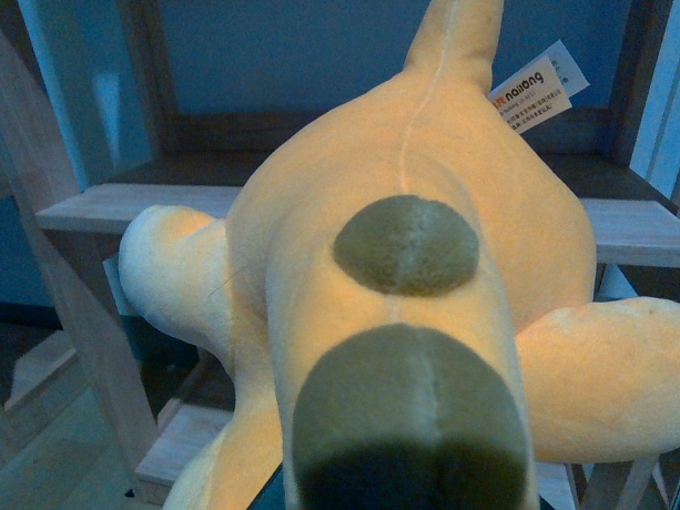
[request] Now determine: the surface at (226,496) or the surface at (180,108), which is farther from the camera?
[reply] the surface at (180,108)
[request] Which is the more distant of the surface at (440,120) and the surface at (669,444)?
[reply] the surface at (440,120)
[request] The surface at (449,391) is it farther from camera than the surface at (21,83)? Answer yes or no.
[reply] no
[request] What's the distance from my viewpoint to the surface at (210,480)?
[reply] approx. 114 mm
